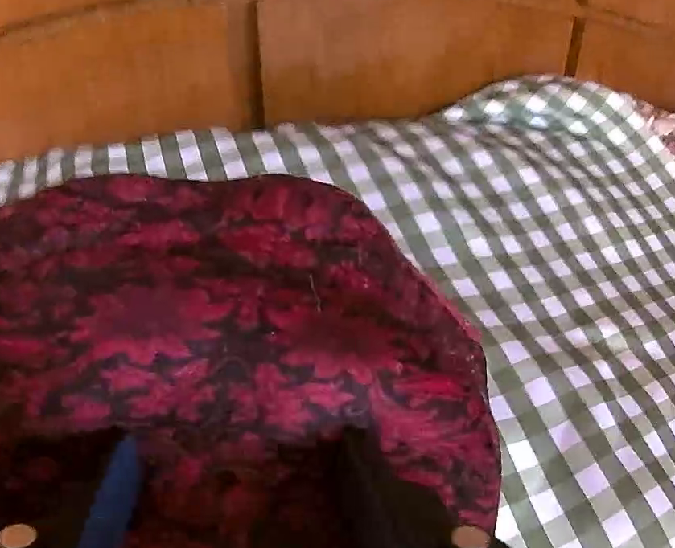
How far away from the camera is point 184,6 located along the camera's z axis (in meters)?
0.43

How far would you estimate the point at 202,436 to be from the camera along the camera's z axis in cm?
9.0

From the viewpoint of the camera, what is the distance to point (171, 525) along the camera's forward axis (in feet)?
0.26

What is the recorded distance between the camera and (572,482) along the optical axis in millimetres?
191

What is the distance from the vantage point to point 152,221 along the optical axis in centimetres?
12.0

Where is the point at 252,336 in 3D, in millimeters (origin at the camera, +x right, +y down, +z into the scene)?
(-17, 13, 99)

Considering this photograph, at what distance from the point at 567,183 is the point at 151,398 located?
1.470 feet

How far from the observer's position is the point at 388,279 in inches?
4.83

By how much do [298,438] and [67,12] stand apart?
18.94 inches

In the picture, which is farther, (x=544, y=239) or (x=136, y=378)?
(x=544, y=239)

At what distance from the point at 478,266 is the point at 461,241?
0.03 metres

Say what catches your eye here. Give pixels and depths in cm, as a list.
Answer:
- cloth [190, 364]: 9.5 cm

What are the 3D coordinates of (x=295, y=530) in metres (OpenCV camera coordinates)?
(-0.006, 0.048, 0.083)

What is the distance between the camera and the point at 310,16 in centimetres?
48.6

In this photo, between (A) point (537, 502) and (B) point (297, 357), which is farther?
(A) point (537, 502)

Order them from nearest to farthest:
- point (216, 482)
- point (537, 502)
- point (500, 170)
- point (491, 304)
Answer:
point (216, 482) → point (537, 502) → point (491, 304) → point (500, 170)

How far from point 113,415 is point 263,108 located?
0.50 metres

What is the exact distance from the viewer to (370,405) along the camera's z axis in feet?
0.33
